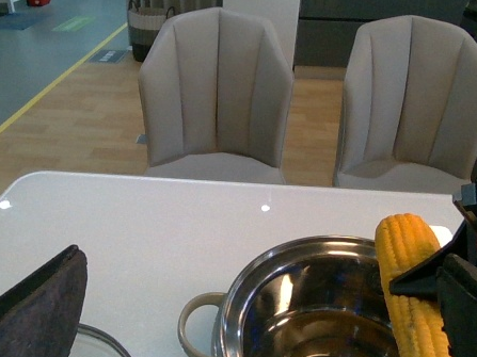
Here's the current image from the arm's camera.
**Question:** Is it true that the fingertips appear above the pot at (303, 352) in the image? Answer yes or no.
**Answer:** yes

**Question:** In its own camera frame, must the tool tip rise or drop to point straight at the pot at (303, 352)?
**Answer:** down

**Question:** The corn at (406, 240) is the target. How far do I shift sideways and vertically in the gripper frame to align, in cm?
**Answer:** right by 14.5 cm / down by 15.4 cm

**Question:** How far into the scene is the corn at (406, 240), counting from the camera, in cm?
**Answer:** 35.1 cm

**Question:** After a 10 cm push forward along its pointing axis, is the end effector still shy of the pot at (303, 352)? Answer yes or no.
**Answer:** yes

